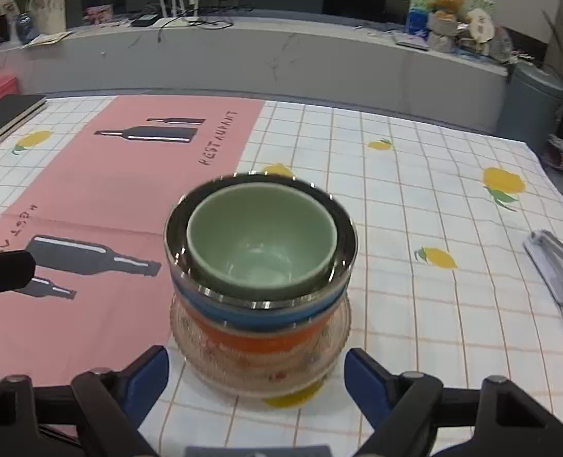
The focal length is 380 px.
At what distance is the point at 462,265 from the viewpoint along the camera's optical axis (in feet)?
1.294

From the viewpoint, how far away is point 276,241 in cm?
27.9

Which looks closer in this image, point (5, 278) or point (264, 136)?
point (5, 278)

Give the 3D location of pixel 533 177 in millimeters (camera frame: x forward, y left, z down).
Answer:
(560, -434, -97)

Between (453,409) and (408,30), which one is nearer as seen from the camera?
(453,409)

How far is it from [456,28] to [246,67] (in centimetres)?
93.4

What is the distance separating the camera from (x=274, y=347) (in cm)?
25.9

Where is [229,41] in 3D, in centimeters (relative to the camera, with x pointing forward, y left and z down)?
(149.3, 20.8, -79.6)

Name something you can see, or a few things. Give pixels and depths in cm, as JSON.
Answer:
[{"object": "table", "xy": [445, 183], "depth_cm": 50.7}]

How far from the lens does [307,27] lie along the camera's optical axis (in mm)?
1501

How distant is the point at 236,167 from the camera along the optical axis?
19.65 inches

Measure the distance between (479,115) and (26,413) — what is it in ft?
5.902

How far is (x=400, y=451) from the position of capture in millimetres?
58

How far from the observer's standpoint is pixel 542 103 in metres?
1.179

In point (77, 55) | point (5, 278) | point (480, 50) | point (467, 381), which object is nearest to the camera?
point (5, 278)

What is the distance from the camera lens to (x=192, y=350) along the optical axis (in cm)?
29.5

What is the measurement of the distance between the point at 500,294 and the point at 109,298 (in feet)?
1.316

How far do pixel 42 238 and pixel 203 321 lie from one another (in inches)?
10.95
